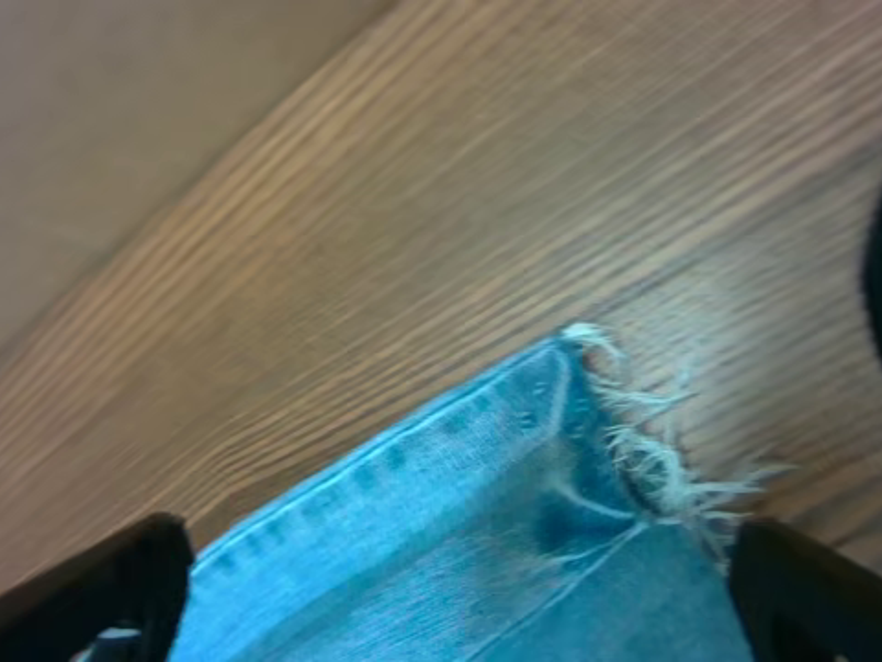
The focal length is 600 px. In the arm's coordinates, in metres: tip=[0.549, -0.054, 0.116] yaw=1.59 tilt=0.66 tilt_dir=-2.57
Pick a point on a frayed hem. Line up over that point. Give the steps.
Frayed hem: at (640, 451)
Where the gripper would land: (592, 470)
Error right in the picture ≈ 0.016 m
Error up in the picture ≈ 0.007 m
Picture right, in the arm's axes = (cos(yaw), sin(yaw)) = (cos(1.59), sin(1.59)) = (-0.019, 1.000)
Picture up, in the arm's axes = (-sin(yaw), cos(yaw)) = (-1.000, -0.019)
Move = error right × picture right + error up × picture up = 0.016 × (-0.019, 1.000) + 0.007 × (-1.000, -0.019) = (-0.007, 0.016) m
Target = tip + move = (0.549, -0.054) + (-0.007, 0.016) = (0.542, -0.038) m
Length of the move = √((-0.007)² + 0.016²) = 0.017 m
Lined up before moving (within 0.02 m)? 0.017 < 0.02, so yes
